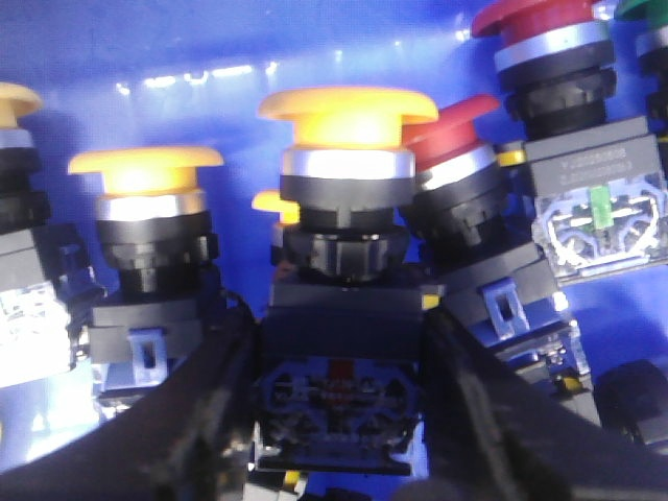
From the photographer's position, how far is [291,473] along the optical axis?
0.453 ft

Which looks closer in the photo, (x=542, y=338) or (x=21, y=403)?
(x=542, y=338)

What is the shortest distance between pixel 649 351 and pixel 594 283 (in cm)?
2.8

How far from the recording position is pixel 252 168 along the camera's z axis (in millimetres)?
161

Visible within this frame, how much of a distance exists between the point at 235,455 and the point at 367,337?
0.112 feet

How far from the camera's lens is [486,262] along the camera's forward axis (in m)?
0.128

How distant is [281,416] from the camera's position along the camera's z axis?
0.111 m

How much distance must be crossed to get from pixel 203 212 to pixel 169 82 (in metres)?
0.050

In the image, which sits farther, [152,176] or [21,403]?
[21,403]

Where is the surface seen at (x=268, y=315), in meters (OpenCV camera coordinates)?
(-0.014, 0.019, 0.107)

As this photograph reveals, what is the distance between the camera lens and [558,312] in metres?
0.130

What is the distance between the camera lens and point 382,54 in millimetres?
161

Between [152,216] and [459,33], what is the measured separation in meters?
0.107

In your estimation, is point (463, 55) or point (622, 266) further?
point (463, 55)

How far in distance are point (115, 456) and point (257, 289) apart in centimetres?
9.9

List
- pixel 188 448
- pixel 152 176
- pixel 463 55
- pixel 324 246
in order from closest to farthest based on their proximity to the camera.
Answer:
pixel 188 448 < pixel 324 246 < pixel 152 176 < pixel 463 55

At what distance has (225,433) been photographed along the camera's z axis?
90 millimetres

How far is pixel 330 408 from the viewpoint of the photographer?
0.360 feet

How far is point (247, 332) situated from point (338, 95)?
53 millimetres

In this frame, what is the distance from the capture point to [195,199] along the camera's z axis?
13.3cm

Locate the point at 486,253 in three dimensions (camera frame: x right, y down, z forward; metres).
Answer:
(0.039, 0.007, 0.130)

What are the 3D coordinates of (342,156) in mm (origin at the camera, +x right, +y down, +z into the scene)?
(2, -14, 100)

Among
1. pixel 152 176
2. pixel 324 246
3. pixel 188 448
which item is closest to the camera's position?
pixel 188 448
